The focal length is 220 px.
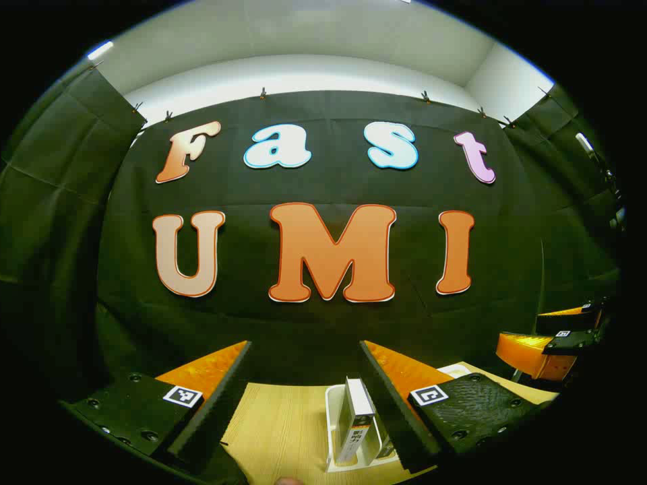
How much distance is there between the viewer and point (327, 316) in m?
0.623

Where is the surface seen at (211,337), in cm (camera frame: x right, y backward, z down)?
(-37.1, -59.4, 37.0)

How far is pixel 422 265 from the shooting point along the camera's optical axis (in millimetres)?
621

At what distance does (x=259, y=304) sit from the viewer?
609 millimetres

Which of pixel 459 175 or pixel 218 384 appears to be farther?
pixel 459 175

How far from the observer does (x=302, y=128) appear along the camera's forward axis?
629mm

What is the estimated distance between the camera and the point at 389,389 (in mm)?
77

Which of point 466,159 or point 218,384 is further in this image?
point 466,159

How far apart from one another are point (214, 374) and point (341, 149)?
2.272ft

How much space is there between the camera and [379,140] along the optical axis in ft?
1.988

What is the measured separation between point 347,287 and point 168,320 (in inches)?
25.39

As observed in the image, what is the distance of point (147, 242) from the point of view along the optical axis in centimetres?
59.2

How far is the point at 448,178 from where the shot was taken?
599 mm

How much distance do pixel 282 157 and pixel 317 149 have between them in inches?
4.56

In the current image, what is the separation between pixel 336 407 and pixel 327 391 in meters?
0.055

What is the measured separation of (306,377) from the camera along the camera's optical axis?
2.027ft

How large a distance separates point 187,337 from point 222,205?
0.547 metres

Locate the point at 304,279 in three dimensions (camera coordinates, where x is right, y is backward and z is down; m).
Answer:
(-0.054, -0.612, 0.121)

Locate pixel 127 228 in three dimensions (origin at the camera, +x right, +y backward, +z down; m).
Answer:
(-0.763, -0.582, -0.070)

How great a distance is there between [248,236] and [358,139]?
1.648 ft
